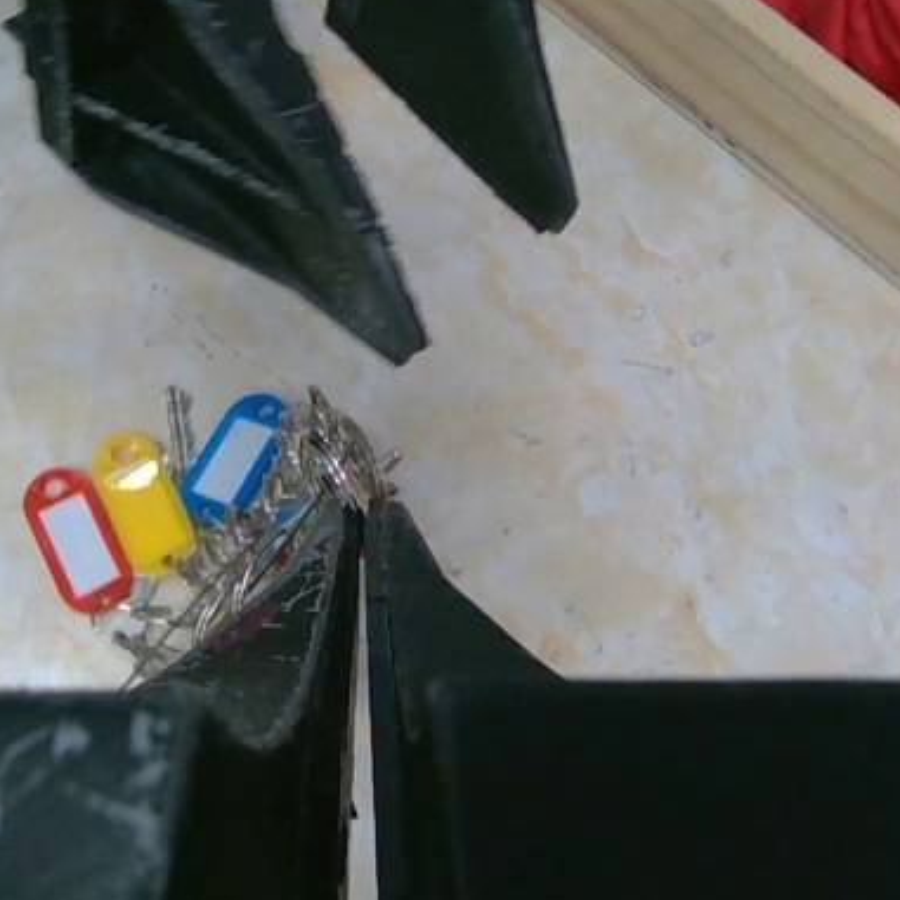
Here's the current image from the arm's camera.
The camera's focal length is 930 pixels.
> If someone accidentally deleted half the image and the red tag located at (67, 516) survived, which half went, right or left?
Right
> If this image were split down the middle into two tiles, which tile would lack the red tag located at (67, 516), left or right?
Right
